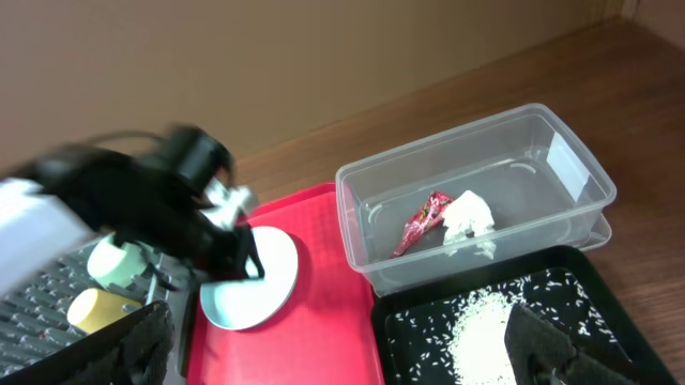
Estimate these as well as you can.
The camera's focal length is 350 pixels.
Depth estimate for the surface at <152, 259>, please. 0.644m from the camera.
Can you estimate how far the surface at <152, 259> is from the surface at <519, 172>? 0.656m or so.
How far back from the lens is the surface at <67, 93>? It's roughly 0.671m from the lens.
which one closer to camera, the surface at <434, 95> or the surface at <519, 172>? The closer one is the surface at <519, 172>.
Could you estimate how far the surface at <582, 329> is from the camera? Depth: 0.392m.
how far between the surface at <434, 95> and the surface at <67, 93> 0.728m
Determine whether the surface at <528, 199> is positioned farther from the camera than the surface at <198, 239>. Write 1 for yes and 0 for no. 1
